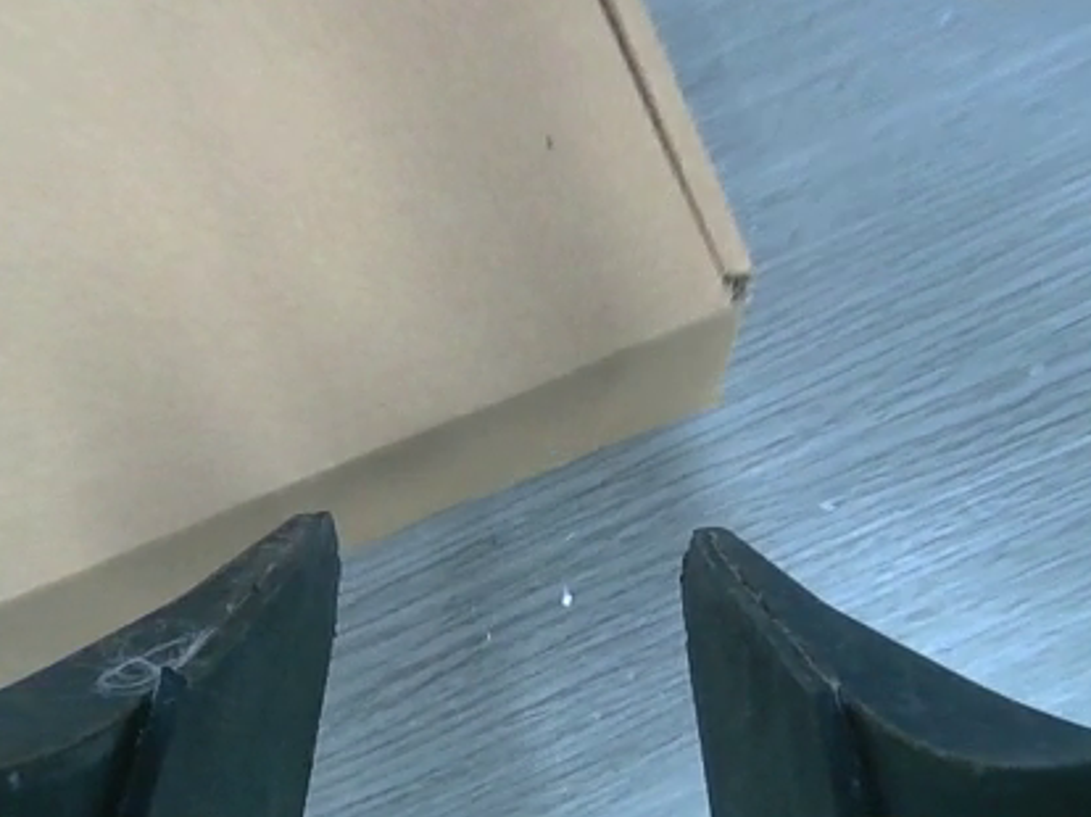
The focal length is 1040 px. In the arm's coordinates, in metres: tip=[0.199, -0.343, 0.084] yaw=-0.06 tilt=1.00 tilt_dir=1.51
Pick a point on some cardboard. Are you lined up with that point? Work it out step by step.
Cardboard: at (183, 164)
Where the gripper would land, going straight down: (498, 536)
Error right in the image ≈ -0.048 m
Error up in the image ≈ 0.055 m
Image right, in the arm's axes = (cos(yaw), sin(yaw)) = (cos(-0.06), sin(-0.06)) = (0.998, -0.060)
Image up, in the arm's axes = (-sin(yaw), cos(yaw)) = (0.060, 0.998)
Move = error right * image right + error up * image up = -0.048 * (0.998, -0.060) + 0.055 * (0.060, 0.998) = (-0.045, 0.058) m
Target = tip + move = (0.199, -0.343) + (-0.045, 0.058) = (0.154, -0.285) m
Distance to move = sqrt((-0.045)^2 + 0.058^2) = 0.073 m
Lined up (within 0.02 m)? 0.073 >= 0.02, so no
